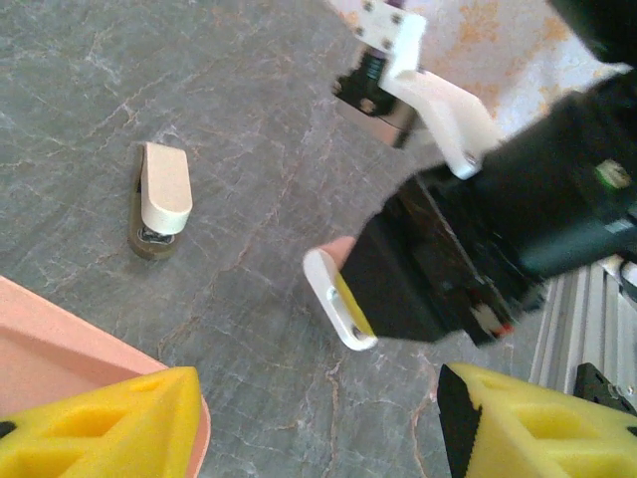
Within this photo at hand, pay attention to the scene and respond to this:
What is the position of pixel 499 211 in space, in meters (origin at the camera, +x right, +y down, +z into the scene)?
(0.066, -0.010, 0.139)

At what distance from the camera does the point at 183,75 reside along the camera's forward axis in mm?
306

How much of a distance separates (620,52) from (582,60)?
16.97 inches

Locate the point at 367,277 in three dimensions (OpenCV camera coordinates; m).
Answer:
(0.025, 0.017, 0.178)

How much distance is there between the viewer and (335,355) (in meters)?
0.247

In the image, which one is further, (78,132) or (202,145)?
(202,145)

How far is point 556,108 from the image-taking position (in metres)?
0.133

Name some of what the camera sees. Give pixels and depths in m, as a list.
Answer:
- stapler [331,299]: 0.211 m

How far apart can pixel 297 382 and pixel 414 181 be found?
0.143 meters

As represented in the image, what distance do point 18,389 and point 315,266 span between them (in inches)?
5.66

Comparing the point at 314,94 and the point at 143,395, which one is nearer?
the point at 143,395

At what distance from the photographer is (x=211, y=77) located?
0.322m

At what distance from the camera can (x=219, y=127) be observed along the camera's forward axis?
0.297 metres

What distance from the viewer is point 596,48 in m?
0.102

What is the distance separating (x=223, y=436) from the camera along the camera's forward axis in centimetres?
19.0

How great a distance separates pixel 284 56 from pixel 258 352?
1.003 ft

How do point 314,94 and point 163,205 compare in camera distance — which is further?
point 314,94

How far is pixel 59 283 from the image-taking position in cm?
18.7
